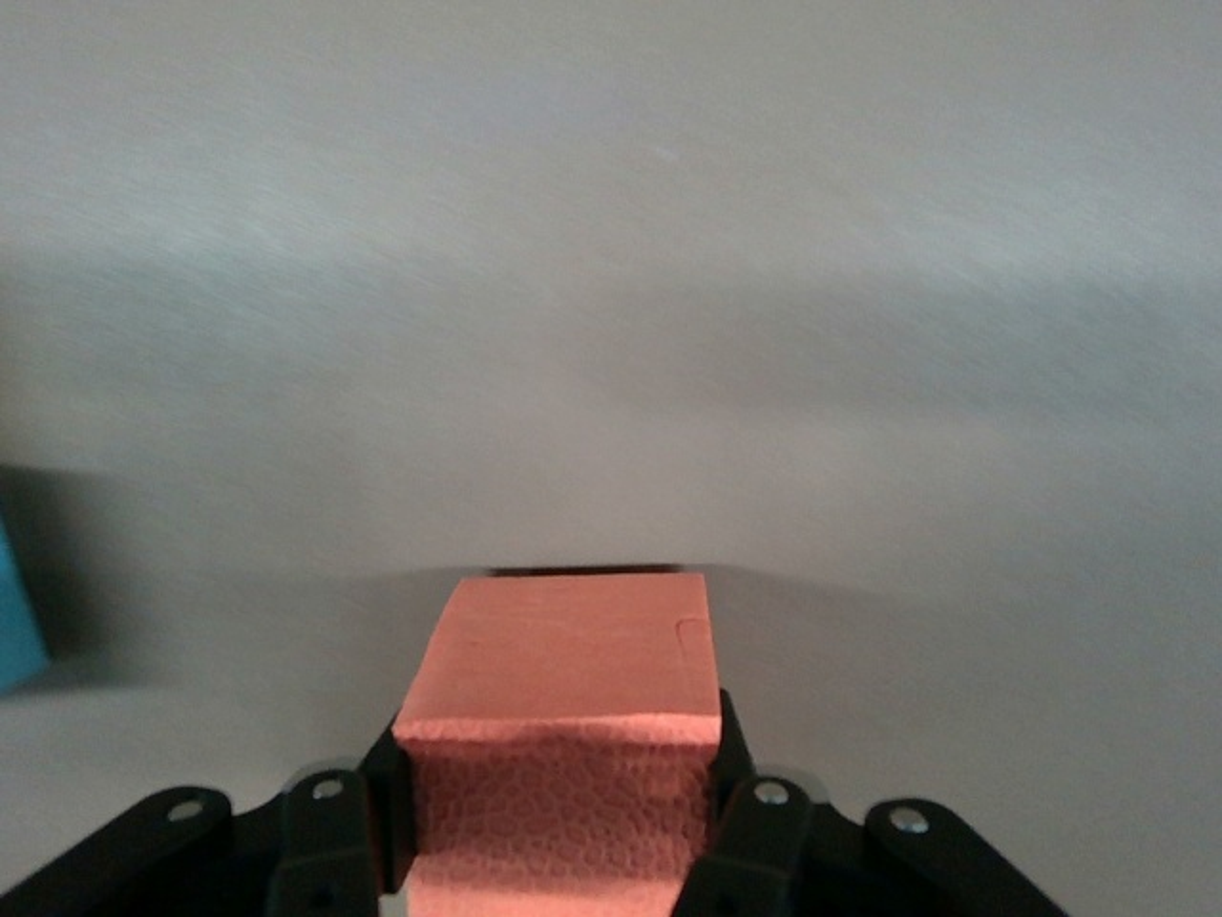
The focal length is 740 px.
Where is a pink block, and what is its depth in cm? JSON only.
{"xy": [558, 726], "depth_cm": 12.6}
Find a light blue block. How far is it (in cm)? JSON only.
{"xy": [23, 654], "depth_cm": 19.5}
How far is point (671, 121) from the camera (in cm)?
16.6
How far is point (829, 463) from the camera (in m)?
0.18
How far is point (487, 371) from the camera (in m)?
0.18
